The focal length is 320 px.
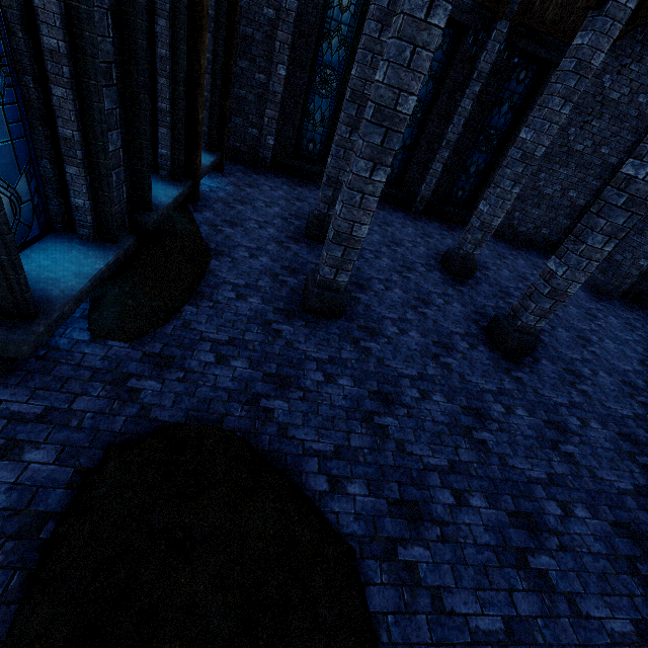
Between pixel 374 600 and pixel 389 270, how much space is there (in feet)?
21.3

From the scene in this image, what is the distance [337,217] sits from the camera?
4746 millimetres

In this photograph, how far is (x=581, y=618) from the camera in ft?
10.2

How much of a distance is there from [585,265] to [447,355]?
2.67m

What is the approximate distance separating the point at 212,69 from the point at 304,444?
9.23 metres

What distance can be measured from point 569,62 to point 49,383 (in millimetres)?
9965

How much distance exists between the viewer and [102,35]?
12.1 feet

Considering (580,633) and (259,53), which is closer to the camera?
(580,633)

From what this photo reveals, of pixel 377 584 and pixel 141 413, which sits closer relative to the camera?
pixel 377 584

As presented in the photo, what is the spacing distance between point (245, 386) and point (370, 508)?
1.99 m

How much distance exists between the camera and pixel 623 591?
343 cm

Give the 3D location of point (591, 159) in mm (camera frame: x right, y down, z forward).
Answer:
(9667, -5939, 11695)

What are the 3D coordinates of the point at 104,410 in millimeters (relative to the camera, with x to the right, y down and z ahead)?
(-2272, 897, 3357)

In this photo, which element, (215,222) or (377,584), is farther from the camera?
(215,222)

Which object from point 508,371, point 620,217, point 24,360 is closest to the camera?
point 24,360

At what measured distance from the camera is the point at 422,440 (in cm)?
422

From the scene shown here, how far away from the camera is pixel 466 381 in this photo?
17.9 feet

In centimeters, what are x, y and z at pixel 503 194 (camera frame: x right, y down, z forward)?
(424, -304, 764)

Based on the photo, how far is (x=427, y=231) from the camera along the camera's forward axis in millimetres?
11445

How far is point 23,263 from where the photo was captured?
367cm

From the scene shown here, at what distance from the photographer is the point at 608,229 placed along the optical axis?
16.4 feet

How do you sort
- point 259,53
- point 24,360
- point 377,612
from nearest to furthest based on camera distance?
point 377,612
point 24,360
point 259,53

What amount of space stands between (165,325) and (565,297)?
664 centimetres
